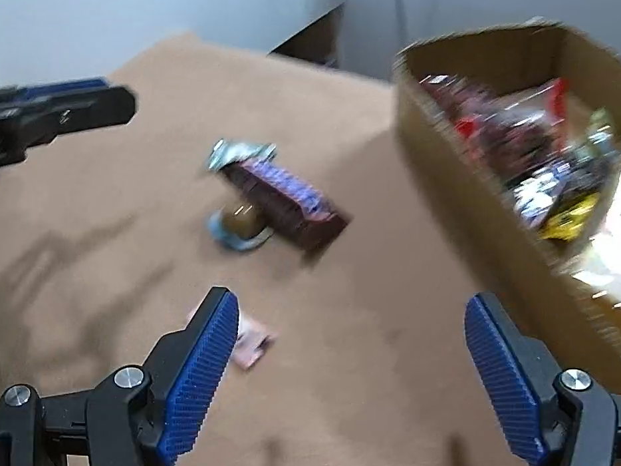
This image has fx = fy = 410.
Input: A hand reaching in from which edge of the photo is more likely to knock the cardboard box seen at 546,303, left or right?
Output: right
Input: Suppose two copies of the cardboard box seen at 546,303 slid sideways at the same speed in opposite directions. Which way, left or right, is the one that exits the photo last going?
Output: left
